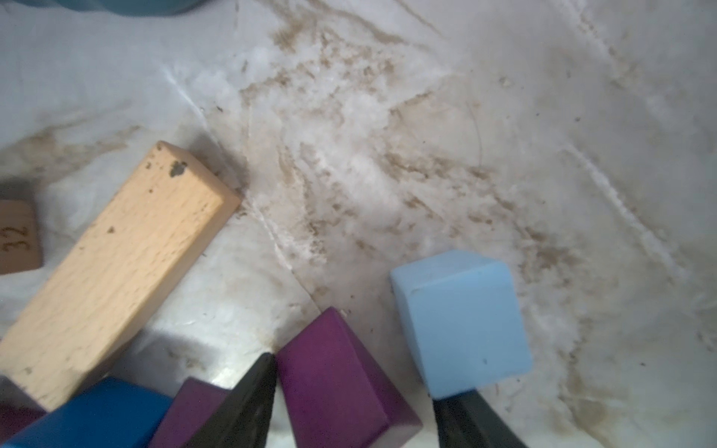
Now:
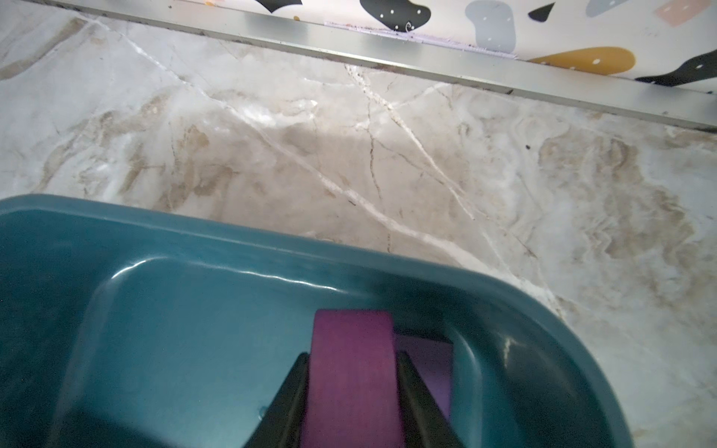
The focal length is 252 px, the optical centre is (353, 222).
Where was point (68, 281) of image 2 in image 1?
out of view
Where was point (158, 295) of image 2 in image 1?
out of view
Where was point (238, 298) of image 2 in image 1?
out of view
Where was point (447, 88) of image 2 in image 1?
out of view
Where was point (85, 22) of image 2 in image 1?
out of view
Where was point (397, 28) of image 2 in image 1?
out of view
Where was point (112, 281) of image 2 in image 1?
out of view
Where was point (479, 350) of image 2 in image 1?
out of view
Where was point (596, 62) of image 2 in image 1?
out of view
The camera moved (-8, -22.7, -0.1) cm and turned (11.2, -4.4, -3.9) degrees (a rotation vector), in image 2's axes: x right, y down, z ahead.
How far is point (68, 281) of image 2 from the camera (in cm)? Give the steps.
Same point in image 1: out of view, so can't triangulate
Depth ≈ 13.1 cm
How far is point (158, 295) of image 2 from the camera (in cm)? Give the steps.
Same point in image 1: out of view, so can't triangulate
Depth ≈ 14.5 cm
